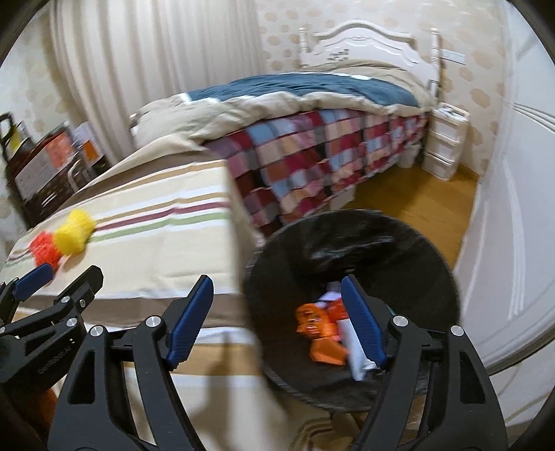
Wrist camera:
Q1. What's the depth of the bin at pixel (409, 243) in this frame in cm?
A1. 27.0 cm

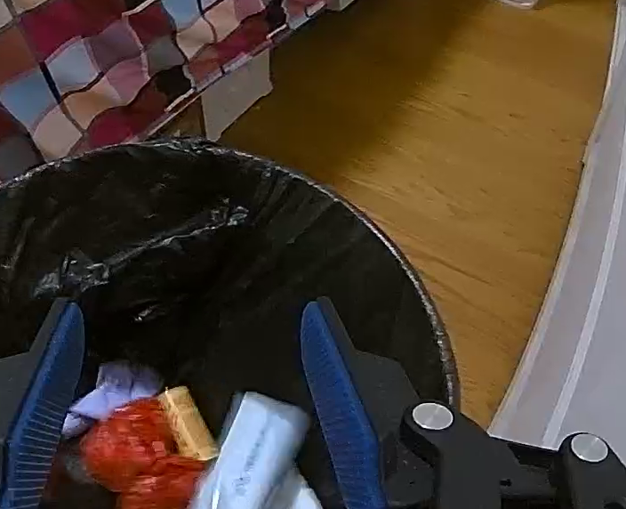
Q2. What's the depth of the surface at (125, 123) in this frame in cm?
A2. 67.4 cm

